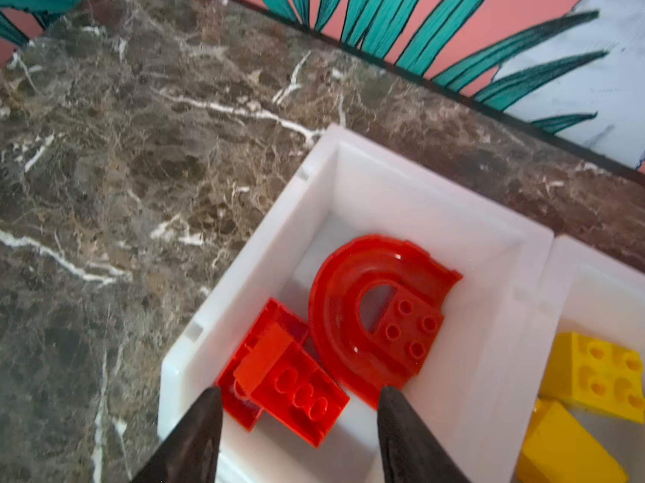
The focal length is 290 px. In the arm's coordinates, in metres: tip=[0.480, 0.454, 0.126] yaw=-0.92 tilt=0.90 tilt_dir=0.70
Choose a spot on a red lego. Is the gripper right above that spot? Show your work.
Red lego: at (279, 375)
Where the gripper would land: (301, 394)
Gap right in the image: about -0.010 m
Gap up in the image: about 0.008 m
Image right, in the arm's axes = (cos(yaw), sin(yaw)) = (cos(-0.92), sin(-0.92)) = (0.606, -0.796)
Image up, in the arm's axes = (-sin(yaw), cos(yaw)) = (0.796, 0.606)
Move = gap right * image right + gap up * image up = -0.010 * (0.606, -0.796) + 0.008 * (0.796, 0.606) = (0.000, 0.013) m
Target = tip + move = (0.480, 0.454) + (0.000, 0.013) = (0.480, 0.467) m
Distance to move = sqrt(0.000^2 + 0.013^2) = 0.013 m
Lined up (within 0.02 m)? 0.013 < 0.02, so yes
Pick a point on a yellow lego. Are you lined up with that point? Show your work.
Yellow lego: at (594, 370)
Where the gripper would land: (301, 394)
Gap right in the image: about 0.146 m
Gap up in the image: about 0.008 m
Image right, in the arm's axes = (cos(yaw), sin(yaw)) = (cos(-0.92), sin(-0.92)) = (0.606, -0.796)
Image up, in the arm's axes = (-sin(yaw), cos(yaw)) = (0.796, 0.606)
Move = gap right * image right + gap up * image up = 0.146 * (0.606, -0.796) + 0.008 * (0.796, 0.606) = (0.095, -0.111) m
Target = tip + move = (0.480, 0.454) + (0.095, -0.111) = (0.575, 0.343) m
Distance to move = sqrt(0.095^2 + (-0.111)^2) = 0.146 m
Lined up (within 0.02 m)? 0.146 >= 0.02, so no
